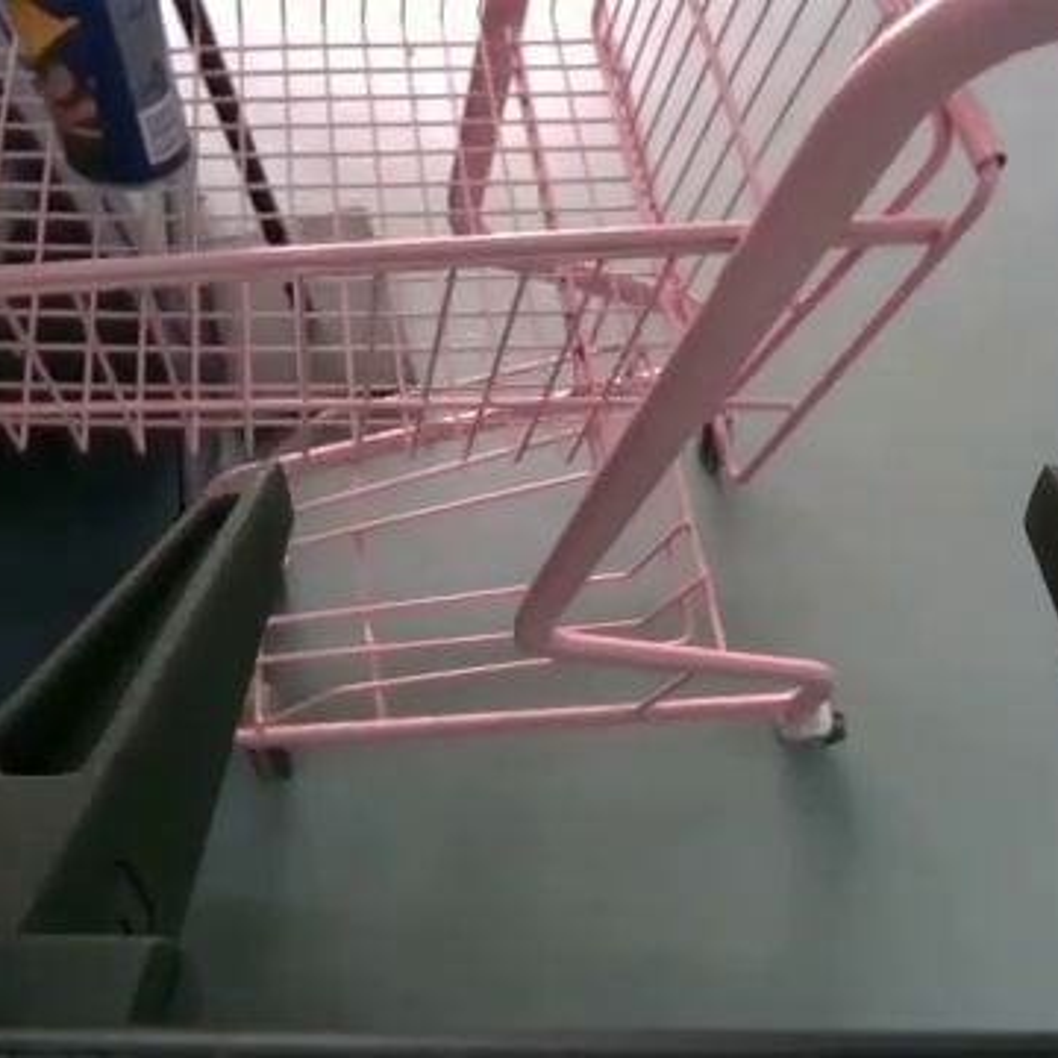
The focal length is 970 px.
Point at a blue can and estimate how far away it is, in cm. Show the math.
Location: (98, 86)
Edges: (45, 100), (171, 70)
Size in pixels = √((171 − 45)² + (100 − 70)²) = 130 px
Physical size ≈ 6.1 cm
Distance from the camera = focal length × physical size / size in pixels = 970 × 6.1 / 130 = 45.5 cm
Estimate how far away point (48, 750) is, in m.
0.082
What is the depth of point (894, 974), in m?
0.920
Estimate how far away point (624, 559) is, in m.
1.082
